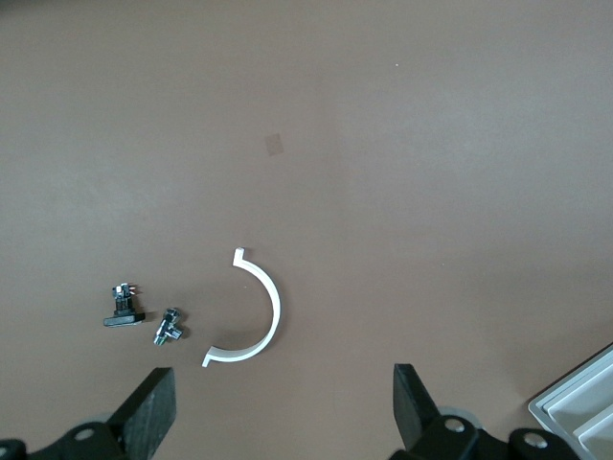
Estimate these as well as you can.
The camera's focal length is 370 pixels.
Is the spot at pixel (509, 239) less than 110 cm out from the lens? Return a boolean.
true

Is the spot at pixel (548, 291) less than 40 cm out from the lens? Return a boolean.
false

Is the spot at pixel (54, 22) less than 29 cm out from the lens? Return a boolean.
false

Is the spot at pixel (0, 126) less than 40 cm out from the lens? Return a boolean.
false

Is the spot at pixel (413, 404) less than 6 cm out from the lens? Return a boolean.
false

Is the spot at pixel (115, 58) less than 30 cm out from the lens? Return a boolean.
false

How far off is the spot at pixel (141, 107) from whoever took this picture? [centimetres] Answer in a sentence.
The picture puts the spot at pixel (141, 107) at a depth of 56.5 cm.

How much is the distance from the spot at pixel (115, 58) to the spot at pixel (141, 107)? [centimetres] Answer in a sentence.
Between the spot at pixel (115, 58) and the spot at pixel (141, 107), the distance is 8.3 cm.

